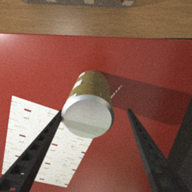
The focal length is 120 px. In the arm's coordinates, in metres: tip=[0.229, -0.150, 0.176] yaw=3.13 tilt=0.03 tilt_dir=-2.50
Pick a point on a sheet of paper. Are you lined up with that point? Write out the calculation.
Sheet of paper: at (60, 149)
Going straight down, the gripper lands at: (96, 84)
Error right in the picture ≈ -0.110 m
Error up in the picture ≈ -0.193 m
Picture right, in the arm's axes = (cos(yaw), sin(yaw)) = (cos(3.13), sin(3.13)) = (-1.000, 0.012)
Picture up, in the arm's axes = (-sin(yaw), cos(yaw)) = (-0.012, -1.000)
Move = error right × picture right + error up × picture up = -0.110 × (-1.000, 0.012) + (-0.193) × (-0.012, -1.000) = (0.112, 0.192) m
New position = tip + move = (0.229, -0.150) + (0.112, 0.192) = (0.341, 0.042) m
Length of the move = √(0.112² + 0.192²) = 0.222 m
Lined up (within 0.02 m)? 0.222 ≥ 0.02, so no
